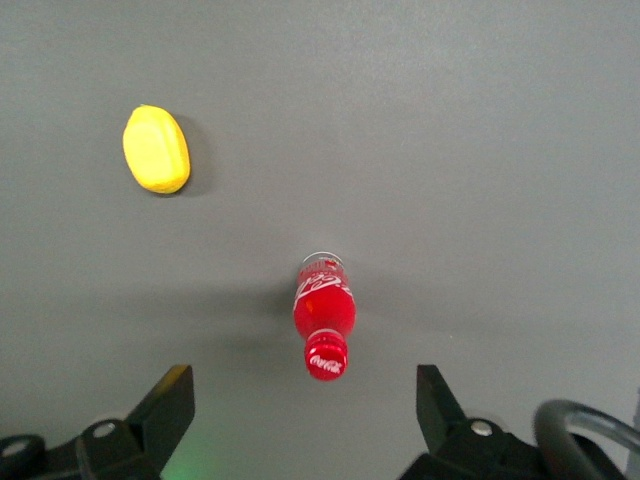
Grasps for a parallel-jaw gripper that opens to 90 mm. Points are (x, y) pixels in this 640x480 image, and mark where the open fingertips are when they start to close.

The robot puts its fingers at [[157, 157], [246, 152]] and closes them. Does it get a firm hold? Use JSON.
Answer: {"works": false, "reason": "finger_hits_object"}

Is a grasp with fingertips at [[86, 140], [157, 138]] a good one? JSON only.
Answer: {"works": false, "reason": "finger_hits_object"}

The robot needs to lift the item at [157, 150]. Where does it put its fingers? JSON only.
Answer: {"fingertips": [[122, 153], [204, 146]]}

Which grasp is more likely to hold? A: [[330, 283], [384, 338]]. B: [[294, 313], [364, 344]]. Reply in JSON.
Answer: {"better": "B", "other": "misses"}

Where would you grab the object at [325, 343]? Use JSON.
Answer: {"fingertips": [[289, 342], [360, 337]]}

